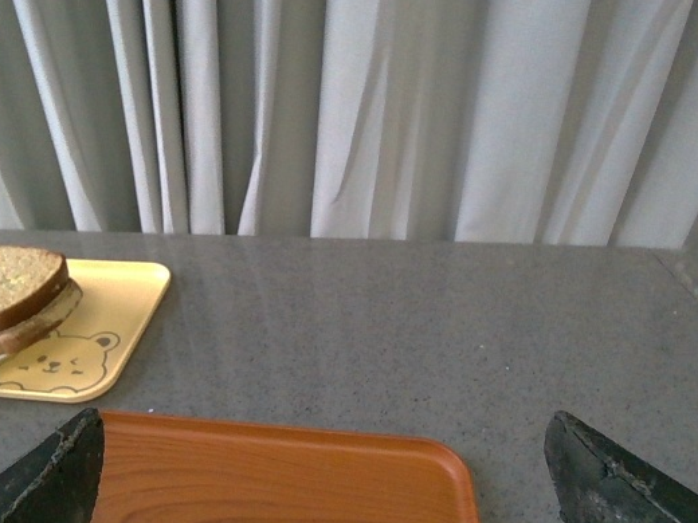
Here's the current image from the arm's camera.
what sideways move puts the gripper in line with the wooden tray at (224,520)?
Left 4.6 centimeters.
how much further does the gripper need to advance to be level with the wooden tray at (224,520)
Approximately 16.0 centimeters.
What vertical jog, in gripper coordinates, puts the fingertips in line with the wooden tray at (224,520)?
Down 23.3 centimeters.
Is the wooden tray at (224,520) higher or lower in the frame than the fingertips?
Lower.
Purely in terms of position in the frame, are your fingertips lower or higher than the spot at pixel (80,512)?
Higher.
